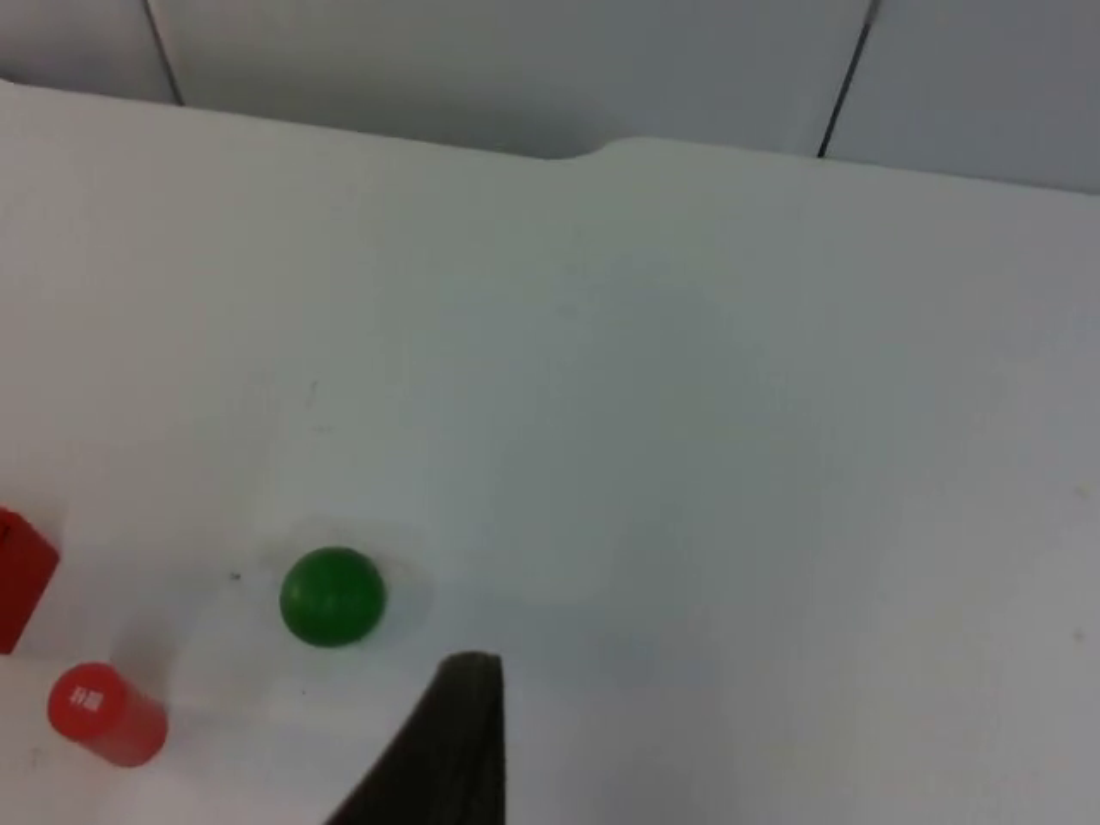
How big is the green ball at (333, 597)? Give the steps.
Physical span ≈ 4.4 cm
Endpoints: (281, 597), (385, 597)
Span in the image = 385 - 281 = 104 px
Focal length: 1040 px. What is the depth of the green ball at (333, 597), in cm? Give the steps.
Depth = focal length · physical span / span in the image = 1040 · 4.4 / 104 = 44.0 cm
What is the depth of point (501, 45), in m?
0.582
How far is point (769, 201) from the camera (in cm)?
60.7
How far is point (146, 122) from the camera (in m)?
0.617
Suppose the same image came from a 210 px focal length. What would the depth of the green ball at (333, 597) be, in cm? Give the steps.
Depth = focal length · physical span / span in the image = 210 · 4.4 / 104 = 8.9 cm
